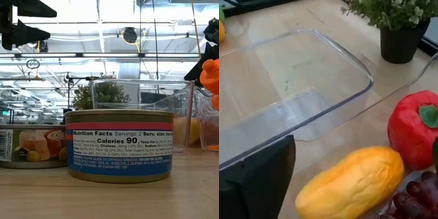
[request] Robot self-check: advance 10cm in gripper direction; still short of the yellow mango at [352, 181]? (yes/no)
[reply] No
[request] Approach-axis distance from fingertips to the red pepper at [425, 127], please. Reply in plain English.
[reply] 7.8cm from the fingertips.
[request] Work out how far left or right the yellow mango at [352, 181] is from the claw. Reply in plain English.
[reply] Roughly 0.3cm to the left for the yellow mango at [352, 181].
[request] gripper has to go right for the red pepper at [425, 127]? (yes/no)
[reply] Yes
